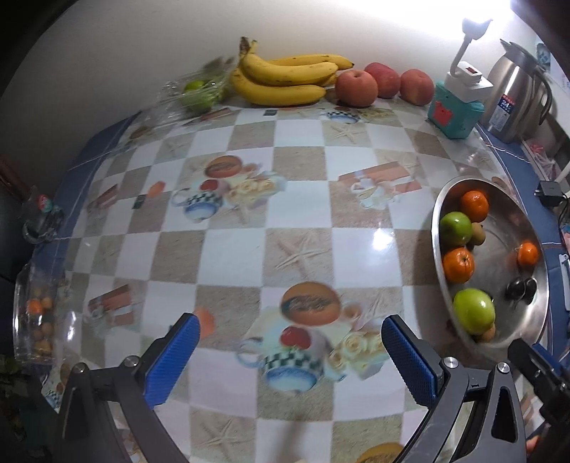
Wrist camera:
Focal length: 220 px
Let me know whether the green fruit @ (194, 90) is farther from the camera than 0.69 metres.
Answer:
Nope.
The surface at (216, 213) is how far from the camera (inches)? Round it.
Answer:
Around 9 inches.
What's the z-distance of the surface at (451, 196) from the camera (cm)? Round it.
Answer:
Depth: 20 centimetres.
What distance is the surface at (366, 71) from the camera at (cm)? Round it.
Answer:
30 centimetres or so.
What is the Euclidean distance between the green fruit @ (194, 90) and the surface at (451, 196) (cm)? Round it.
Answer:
Just about 44 centimetres.
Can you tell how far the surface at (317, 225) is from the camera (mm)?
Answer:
Close to 223 millimetres.
